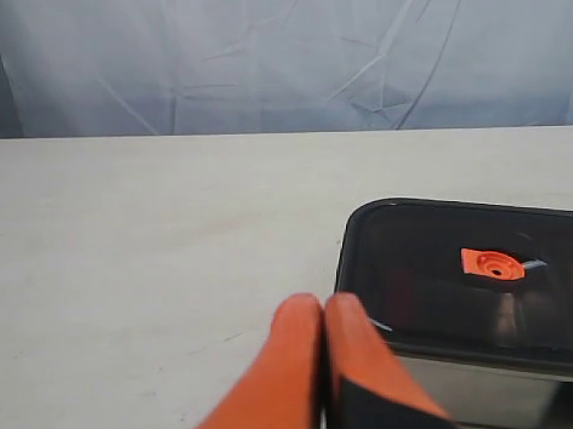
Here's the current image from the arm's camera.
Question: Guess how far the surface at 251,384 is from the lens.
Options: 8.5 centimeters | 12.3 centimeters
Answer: 8.5 centimeters

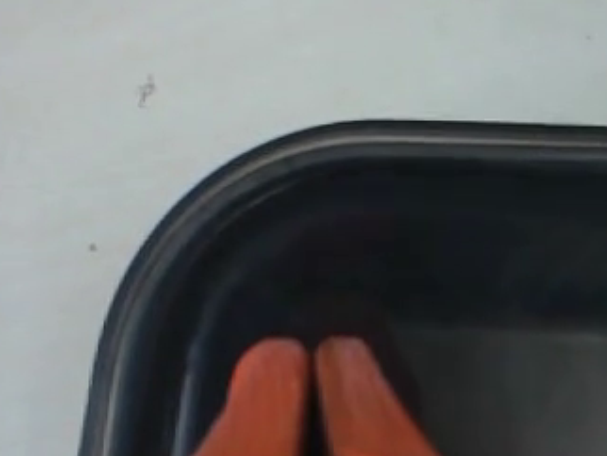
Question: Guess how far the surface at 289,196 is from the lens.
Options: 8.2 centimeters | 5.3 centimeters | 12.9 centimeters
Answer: 12.9 centimeters

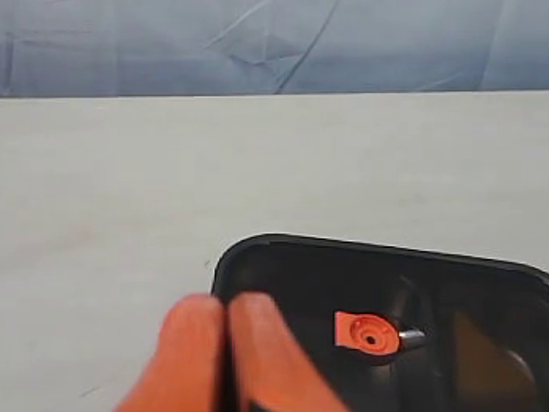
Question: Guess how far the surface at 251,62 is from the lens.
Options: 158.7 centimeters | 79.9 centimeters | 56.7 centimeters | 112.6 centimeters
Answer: 79.9 centimeters

